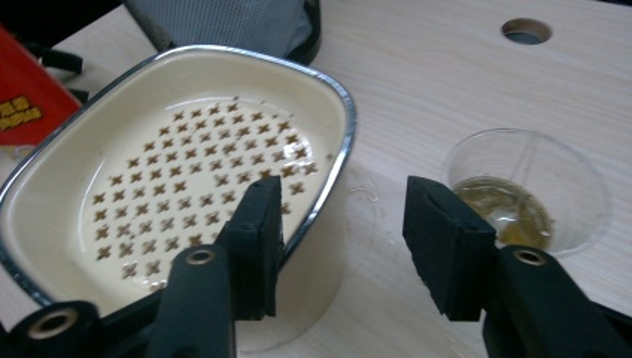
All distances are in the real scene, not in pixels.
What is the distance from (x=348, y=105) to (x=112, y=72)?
1.320 feet

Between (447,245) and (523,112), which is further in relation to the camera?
(523,112)

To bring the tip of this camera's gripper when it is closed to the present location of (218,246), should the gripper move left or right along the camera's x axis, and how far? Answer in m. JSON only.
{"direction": "left", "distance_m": 0.030}

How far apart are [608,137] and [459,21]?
0.200m

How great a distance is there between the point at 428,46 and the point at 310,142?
26.1 centimetres

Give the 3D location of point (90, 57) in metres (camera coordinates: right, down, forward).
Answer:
(-0.310, -0.167, 0.443)

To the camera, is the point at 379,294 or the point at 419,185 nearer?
the point at 419,185

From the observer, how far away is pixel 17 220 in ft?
0.470

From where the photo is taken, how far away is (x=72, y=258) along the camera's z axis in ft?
0.472

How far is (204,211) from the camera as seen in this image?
0.152m

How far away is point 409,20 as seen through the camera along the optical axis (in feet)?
1.277

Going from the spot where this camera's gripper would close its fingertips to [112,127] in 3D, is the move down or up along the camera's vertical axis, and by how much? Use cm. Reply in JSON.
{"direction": "up", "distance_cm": 3.5}

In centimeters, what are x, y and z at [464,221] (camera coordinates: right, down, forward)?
(3.4, 1.0, 7.3)

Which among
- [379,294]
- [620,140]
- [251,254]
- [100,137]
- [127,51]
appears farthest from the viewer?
[127,51]

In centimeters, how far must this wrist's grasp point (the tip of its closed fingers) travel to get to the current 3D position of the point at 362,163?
17.4

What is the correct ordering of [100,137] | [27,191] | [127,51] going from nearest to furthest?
[27,191] < [100,137] < [127,51]

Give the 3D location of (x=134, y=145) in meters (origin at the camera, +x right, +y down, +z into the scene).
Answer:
(-0.103, -0.019, 0.183)

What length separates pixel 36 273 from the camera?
11.7 cm

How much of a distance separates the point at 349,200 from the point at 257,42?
179 millimetres

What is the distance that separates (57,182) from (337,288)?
0.573 feet

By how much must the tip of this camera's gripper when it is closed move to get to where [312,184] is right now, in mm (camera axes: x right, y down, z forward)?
(-10, -4, 37)

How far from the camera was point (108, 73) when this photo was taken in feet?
1.362

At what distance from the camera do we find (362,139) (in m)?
0.297

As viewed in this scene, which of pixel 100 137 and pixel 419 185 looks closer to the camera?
pixel 419 185

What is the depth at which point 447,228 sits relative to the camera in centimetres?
7.4

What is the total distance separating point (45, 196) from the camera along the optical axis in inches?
6.10

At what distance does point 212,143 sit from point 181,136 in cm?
2.1
